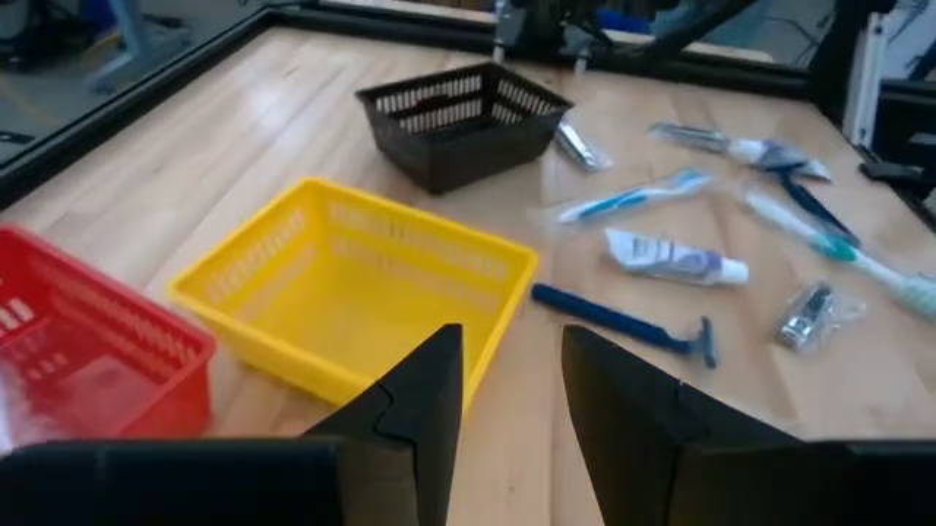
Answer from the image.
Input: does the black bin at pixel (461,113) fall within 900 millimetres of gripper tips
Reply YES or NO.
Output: YES
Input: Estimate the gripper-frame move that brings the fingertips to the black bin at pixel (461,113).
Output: left by 22 millimetres, then up by 39 millimetres, then forward by 390 millimetres
